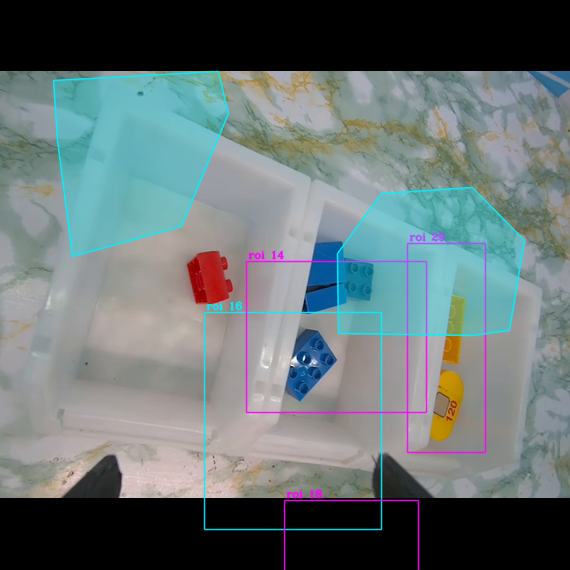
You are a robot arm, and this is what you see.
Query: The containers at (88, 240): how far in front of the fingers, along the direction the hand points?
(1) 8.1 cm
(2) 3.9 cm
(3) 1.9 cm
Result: (1)
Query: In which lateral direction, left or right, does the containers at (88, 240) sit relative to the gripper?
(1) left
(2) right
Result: (1)
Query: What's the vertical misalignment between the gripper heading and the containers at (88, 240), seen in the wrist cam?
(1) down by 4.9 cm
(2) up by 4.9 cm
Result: (2)
